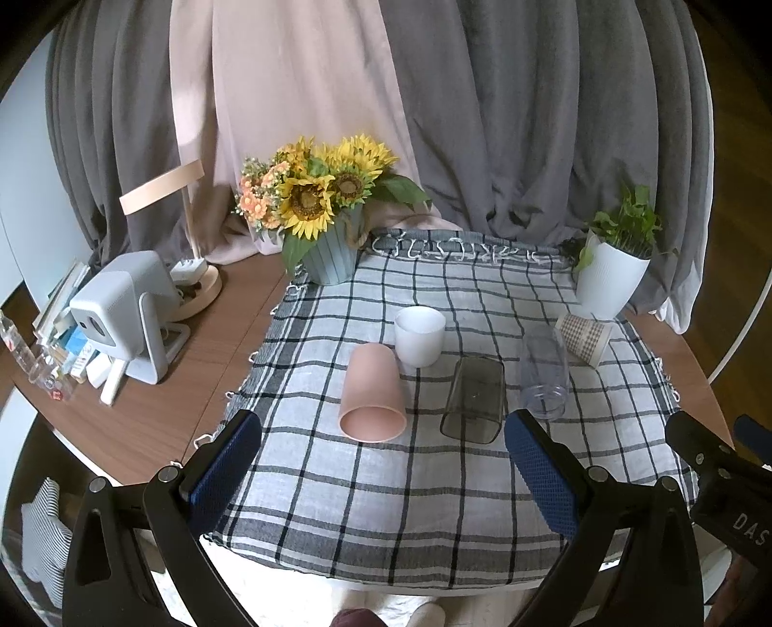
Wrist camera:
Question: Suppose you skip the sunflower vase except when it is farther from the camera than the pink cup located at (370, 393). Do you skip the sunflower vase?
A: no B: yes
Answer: A: no

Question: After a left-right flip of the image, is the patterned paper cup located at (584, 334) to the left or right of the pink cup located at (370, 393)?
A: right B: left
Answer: B: left

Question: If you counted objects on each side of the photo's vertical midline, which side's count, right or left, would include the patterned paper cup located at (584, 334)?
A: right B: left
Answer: A: right

